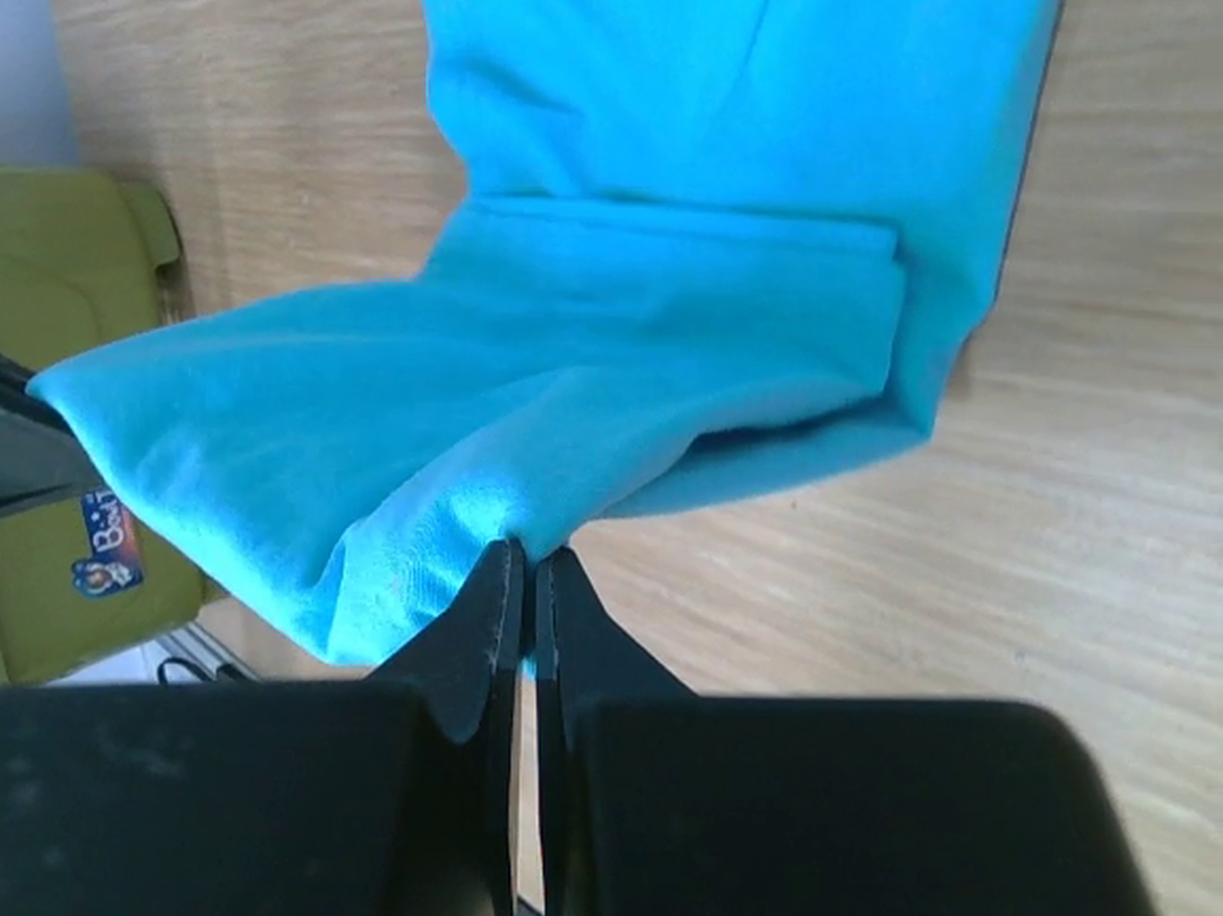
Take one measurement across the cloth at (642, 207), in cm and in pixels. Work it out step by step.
Physical size ≈ 25.9 cm
Edges: (77, 434), (1047, 46)
Size in pixels = sqrt((1047 - 77)^2 + (434 - 46)^2) = 1045 px
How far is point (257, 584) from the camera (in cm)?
18.6
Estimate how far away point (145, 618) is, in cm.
60.1
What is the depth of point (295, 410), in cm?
22.7
